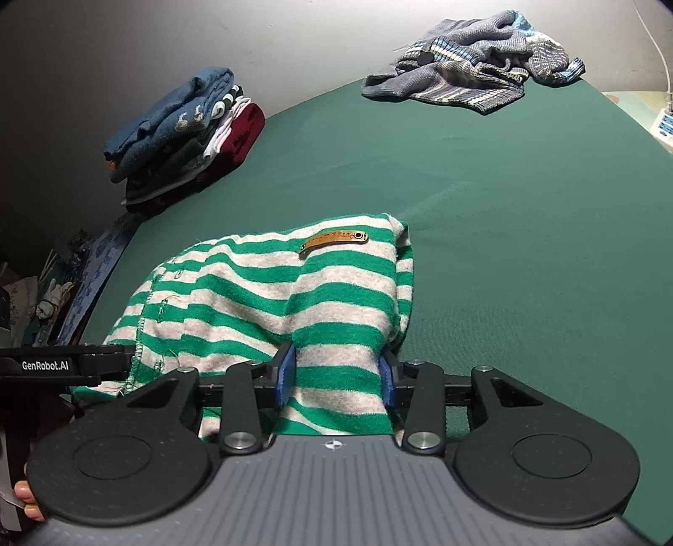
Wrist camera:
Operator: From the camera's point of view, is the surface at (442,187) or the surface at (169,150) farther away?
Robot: surface at (169,150)
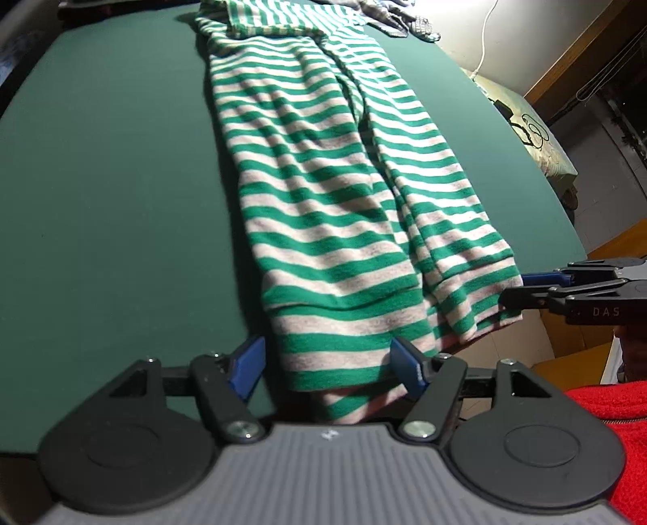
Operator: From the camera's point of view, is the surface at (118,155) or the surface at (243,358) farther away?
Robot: surface at (118,155)
